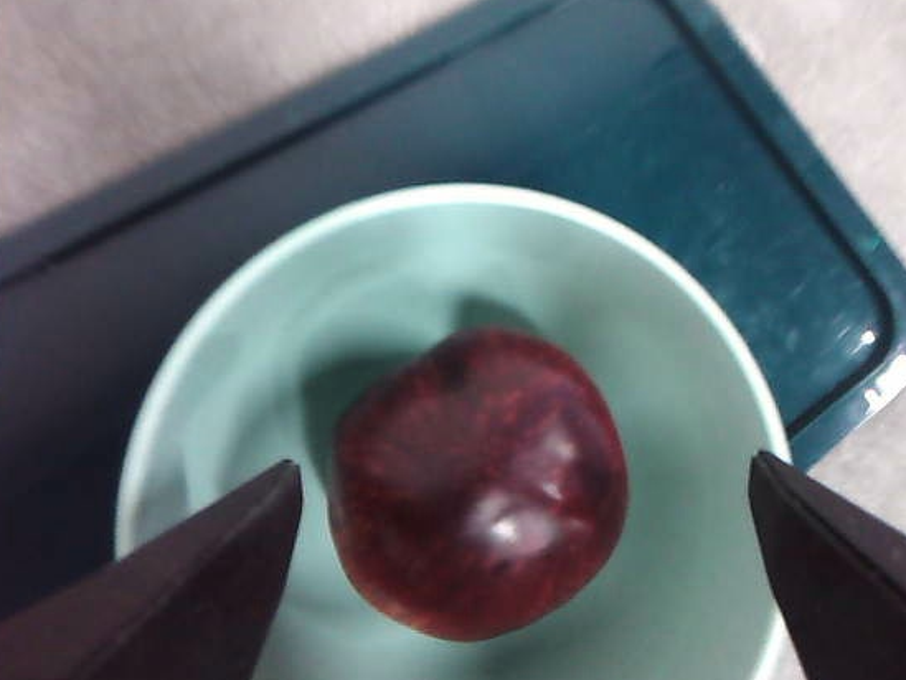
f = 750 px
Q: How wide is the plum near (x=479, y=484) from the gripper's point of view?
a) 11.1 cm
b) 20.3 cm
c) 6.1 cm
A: c
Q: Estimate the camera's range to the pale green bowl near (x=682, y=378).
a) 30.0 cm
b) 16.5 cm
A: b
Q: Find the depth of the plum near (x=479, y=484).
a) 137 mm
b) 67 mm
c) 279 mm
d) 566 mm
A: a
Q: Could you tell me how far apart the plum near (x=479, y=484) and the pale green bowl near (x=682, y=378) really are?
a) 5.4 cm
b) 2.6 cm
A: a
